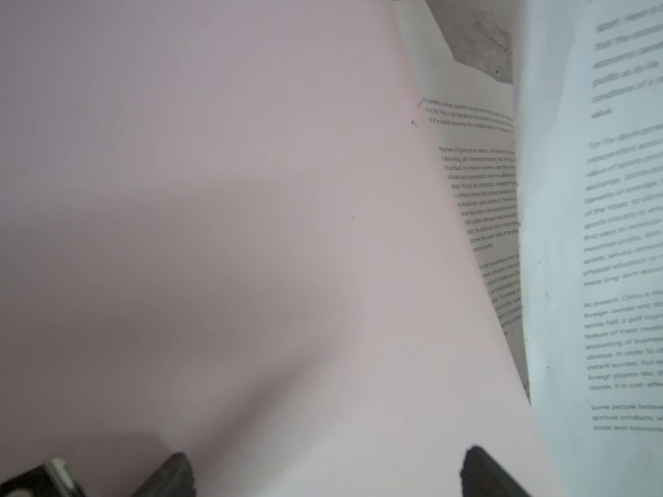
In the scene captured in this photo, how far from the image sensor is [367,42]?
0.18 m

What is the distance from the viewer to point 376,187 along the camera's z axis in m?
0.17

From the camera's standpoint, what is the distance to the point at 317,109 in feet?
0.50

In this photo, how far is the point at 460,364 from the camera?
180 millimetres

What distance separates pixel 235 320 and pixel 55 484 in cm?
5.7

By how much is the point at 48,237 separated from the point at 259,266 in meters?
0.06

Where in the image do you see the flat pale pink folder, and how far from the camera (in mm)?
[112, 168], 100 mm

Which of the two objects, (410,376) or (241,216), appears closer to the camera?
(241,216)

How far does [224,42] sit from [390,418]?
15.5 cm

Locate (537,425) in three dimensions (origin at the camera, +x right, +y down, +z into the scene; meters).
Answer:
(0.127, 0.103, 0.208)

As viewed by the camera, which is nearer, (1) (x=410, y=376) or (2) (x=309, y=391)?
(2) (x=309, y=391)

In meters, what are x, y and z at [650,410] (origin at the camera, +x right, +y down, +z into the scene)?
(0.167, 0.079, 0.177)

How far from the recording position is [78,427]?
0.08 m

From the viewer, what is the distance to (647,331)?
0.556ft

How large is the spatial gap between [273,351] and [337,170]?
0.08 m

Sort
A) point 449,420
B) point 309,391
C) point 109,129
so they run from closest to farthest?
point 109,129 → point 309,391 → point 449,420

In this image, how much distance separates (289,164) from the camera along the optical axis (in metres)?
0.14

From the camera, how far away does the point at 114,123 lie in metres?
0.10
